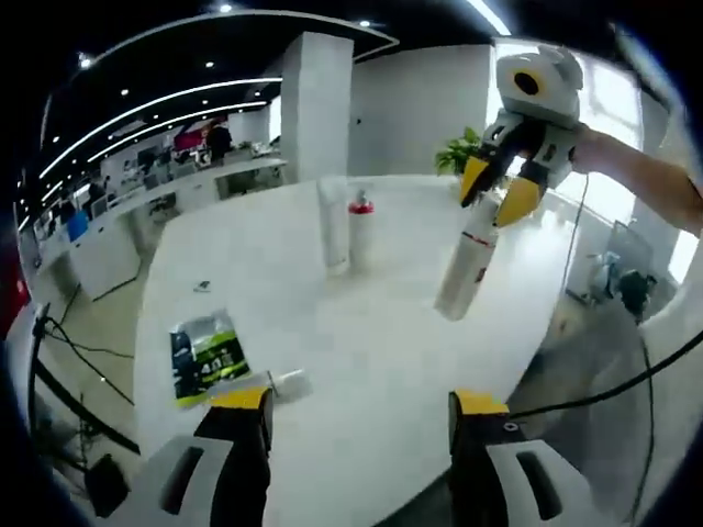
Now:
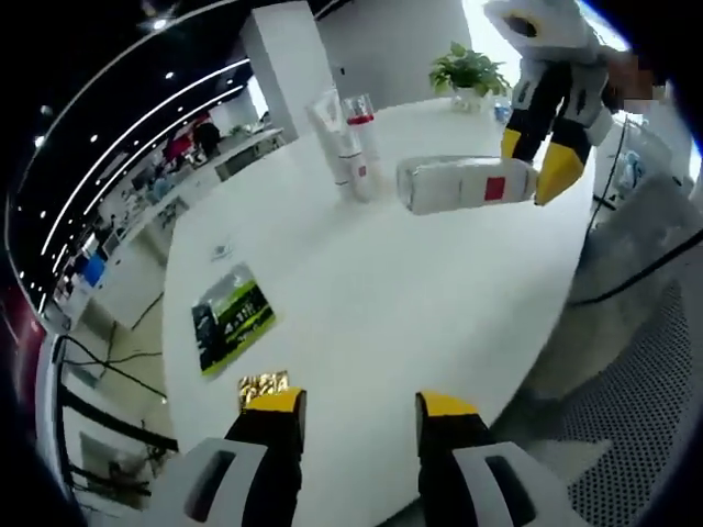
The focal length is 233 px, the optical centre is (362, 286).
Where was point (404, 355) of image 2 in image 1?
[354, 432]
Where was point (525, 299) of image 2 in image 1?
hidden
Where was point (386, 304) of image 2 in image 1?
[346, 388]
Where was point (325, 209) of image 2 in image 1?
[310, 279]
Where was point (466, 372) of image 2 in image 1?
[400, 453]
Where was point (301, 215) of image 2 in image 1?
[287, 278]
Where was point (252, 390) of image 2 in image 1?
hidden
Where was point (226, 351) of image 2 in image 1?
[202, 388]
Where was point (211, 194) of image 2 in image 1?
[206, 210]
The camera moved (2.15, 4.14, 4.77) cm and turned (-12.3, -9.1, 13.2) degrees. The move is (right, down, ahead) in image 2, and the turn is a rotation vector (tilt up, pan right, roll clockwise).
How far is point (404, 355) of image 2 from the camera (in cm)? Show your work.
In image 1: (354, 432)
Lens distortion: too large to triangulate
Depth by eye ≈ 18.4 cm
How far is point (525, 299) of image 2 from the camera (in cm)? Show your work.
In image 1: hidden, so can't triangulate
Depth by eye ≈ 18.3 cm
